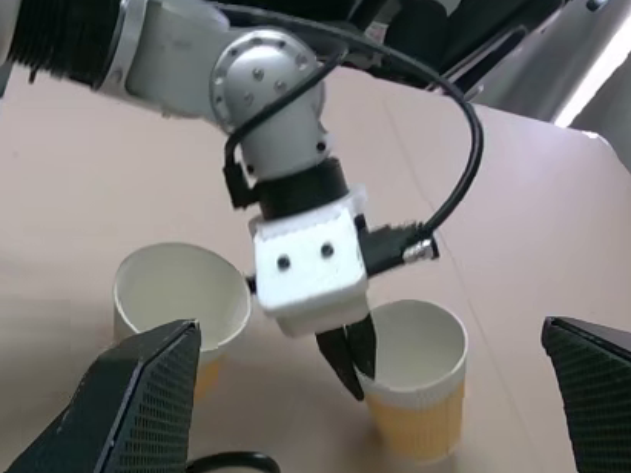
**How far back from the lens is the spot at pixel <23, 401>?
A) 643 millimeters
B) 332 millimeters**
B

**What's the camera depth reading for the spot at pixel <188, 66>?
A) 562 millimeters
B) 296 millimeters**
B

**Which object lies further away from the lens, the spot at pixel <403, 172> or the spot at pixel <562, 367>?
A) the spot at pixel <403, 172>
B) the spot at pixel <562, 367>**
A

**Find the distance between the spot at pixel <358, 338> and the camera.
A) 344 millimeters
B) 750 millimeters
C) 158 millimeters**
A

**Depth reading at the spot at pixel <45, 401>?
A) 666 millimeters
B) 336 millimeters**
B

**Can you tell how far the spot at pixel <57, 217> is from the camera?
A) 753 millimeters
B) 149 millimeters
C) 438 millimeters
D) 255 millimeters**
C

